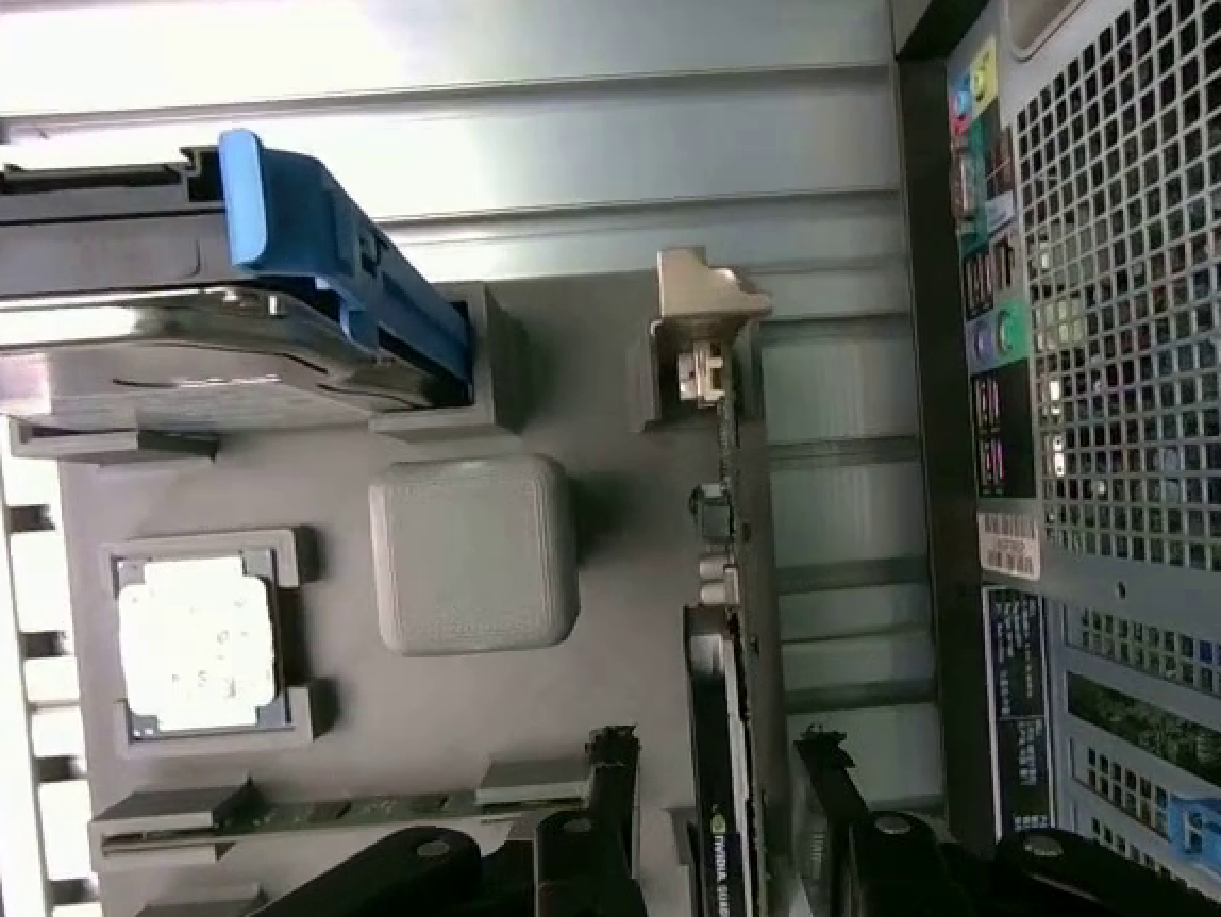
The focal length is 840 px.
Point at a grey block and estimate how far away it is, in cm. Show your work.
Pixel: (473, 537)
Endpoints: (376, 563), (575, 547)
Apparent size = sqrt((575 - 376)^2 + (563 - 547)^2) = 200 px
True size ≈ 2.9 cm
Depth = focal length * true size / apparent size = 840 * 2.9 / 200 = 12.2 cm
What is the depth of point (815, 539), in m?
0.271
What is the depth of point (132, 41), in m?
0.261
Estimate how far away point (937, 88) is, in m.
0.250
